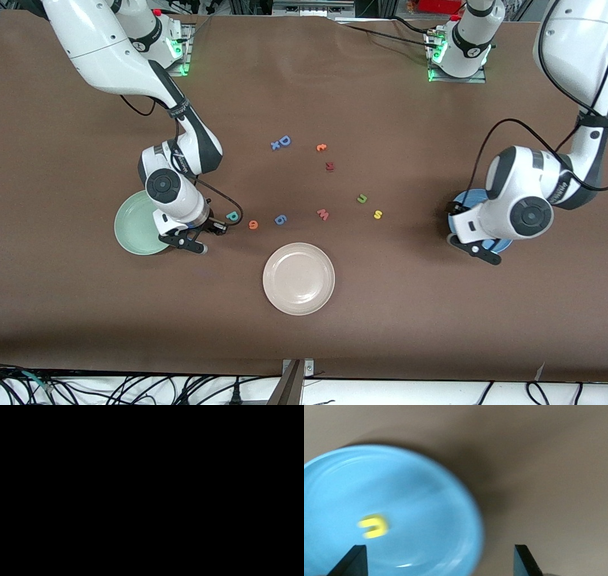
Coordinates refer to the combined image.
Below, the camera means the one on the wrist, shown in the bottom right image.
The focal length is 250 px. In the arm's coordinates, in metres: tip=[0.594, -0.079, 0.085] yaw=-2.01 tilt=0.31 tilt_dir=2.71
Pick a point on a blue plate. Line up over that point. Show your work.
Blue plate: pixel (436, 492)
Spot straight below the gripper: (445, 489)
Error right in the picture ≈ -0.010 m
Error up in the picture ≈ -0.005 m
Picture right, in the arm's axes = (cos(yaw), sin(yaw)) = (cos(-2.01), sin(-2.01)) = (-0.425, -0.905)
Picture up, in the arm's axes = (-sin(yaw), cos(yaw)) = (0.905, -0.425)
Move = error right * picture right + error up * picture up = -0.010 * (-0.425, -0.905) + (-0.005) * (0.905, -0.425) = (0.000, 0.011) m
New position = tip + move = (0.594, -0.079) + (0.000, 0.011) = (0.594, -0.068) m
Length of the move = sqrt(0.000^2 + 0.011^2) = 0.011 m
Lined up already (within 0.02 m)? 0.011 < 0.02, so yes
